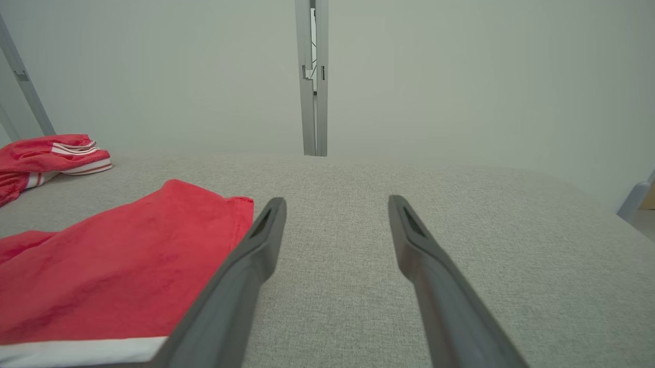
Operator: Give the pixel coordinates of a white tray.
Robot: no white tray in view
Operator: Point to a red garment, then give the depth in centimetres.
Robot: <115, 272>, 18.6 centimeters
